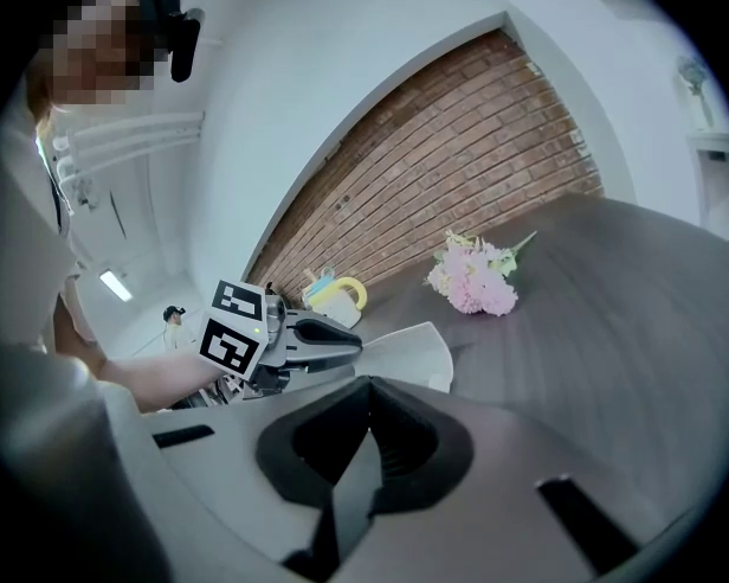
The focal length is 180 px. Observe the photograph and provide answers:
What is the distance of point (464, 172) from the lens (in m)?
0.568

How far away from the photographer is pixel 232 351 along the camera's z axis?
14.7 cm

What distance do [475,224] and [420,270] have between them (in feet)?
1.124

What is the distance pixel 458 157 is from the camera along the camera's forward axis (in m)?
0.549

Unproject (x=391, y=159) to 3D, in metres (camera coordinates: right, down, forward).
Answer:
(0.113, -0.578, 0.674)

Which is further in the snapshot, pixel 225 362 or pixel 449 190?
pixel 449 190

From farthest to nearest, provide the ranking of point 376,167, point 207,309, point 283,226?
point 283,226
point 376,167
point 207,309

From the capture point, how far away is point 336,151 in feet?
2.483

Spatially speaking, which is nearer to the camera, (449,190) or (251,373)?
(251,373)

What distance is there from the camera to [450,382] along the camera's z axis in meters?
0.165

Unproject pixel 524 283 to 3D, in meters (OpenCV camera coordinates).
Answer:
(0.236, -0.012, 0.210)

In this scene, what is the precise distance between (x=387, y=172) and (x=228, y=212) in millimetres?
1359

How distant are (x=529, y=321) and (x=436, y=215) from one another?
0.671 meters

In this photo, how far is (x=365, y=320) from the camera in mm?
503

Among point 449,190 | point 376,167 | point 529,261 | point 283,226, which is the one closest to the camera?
point 529,261

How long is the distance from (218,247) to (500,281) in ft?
7.716

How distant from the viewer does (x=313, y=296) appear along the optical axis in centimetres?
50.0

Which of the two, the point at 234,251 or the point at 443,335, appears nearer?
the point at 443,335

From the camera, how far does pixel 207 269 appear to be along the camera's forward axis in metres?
2.224

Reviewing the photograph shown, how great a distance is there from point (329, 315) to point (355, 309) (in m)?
0.079

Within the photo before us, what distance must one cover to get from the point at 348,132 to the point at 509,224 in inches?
31.19

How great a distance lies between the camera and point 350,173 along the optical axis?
78.8 cm

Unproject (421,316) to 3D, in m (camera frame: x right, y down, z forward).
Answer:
(0.109, 0.048, 0.328)
